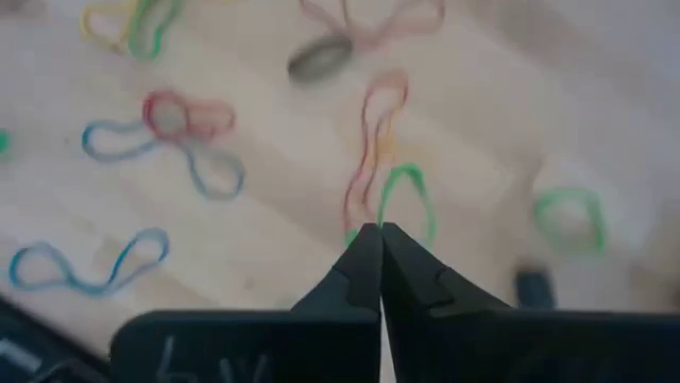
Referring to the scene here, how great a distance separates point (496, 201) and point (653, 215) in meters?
0.140

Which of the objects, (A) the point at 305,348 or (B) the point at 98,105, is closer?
(A) the point at 305,348

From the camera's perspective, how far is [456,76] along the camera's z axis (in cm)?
29.9

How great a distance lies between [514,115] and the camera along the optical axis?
0.984ft

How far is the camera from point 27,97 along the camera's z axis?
0.294m

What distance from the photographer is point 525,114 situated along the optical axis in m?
0.300

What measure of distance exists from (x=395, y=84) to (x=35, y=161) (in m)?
0.317

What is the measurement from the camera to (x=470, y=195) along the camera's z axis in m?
0.299

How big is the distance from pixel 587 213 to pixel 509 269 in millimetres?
84

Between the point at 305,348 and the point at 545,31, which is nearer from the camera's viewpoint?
the point at 305,348

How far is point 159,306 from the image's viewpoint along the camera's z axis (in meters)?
0.296

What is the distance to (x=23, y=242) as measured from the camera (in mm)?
294

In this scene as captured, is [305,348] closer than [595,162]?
Yes

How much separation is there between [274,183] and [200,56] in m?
0.126

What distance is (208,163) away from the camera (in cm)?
29.6

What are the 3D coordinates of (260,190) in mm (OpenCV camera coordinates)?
(-66, 1, 297)

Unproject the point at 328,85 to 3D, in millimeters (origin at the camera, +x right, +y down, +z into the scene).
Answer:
(-8, -90, 298)
